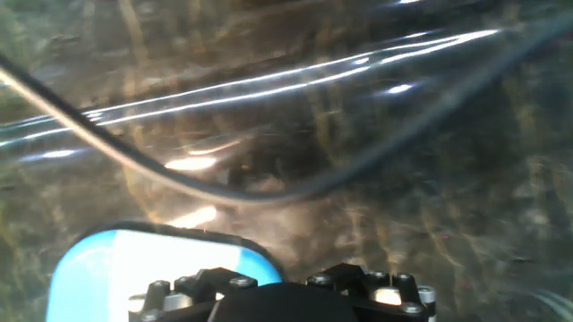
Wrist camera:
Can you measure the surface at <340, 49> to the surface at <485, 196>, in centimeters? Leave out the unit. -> 16.0
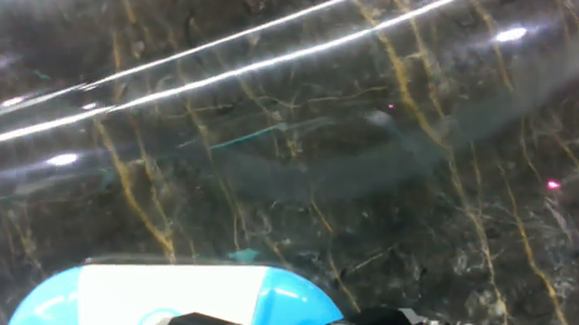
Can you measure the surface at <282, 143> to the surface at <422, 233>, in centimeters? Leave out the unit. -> 8.0
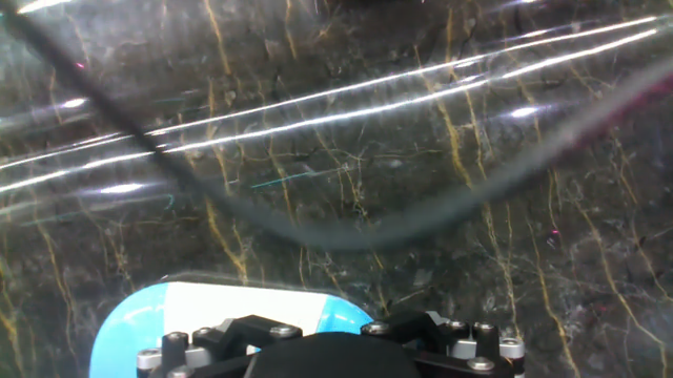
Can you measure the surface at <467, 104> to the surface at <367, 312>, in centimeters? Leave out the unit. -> 13.1
